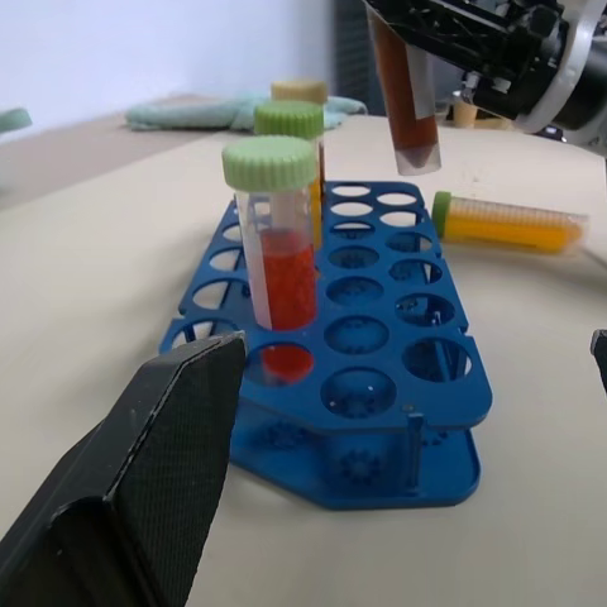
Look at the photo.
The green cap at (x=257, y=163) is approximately three centimetres in width.
